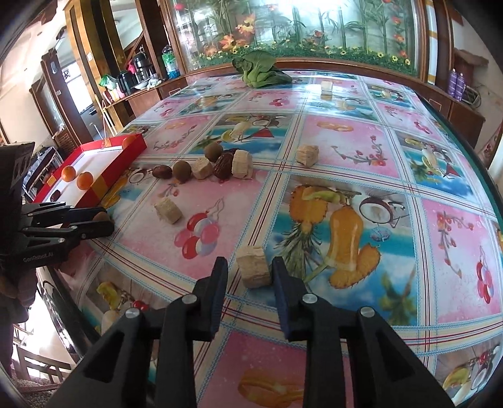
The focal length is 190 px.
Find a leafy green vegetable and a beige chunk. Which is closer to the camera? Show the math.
Leafy green vegetable: at (257, 68), depth ≈ 38.0 cm
Beige chunk: at (255, 275), depth ≈ 10.9 cm
Depths: 10.9 < 38.0
Closer: beige chunk
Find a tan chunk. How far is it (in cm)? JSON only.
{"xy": [308, 153], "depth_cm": 18.0}
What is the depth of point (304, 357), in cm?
8.4
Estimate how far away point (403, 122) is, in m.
0.240
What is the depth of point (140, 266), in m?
0.143
